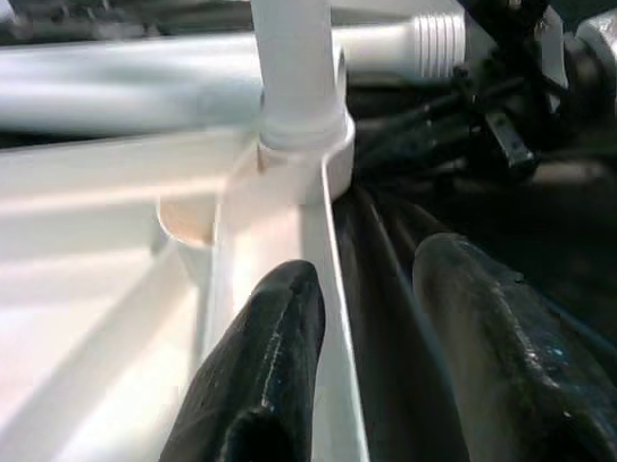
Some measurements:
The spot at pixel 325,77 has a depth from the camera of 224 mm.
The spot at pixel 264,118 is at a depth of 240 mm.
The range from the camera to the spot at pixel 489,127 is 240 mm.
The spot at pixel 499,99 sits 238 mm from the camera.
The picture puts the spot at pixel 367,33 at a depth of 331 mm.
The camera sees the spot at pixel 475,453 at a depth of 67 mm.
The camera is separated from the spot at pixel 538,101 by 237 mm.
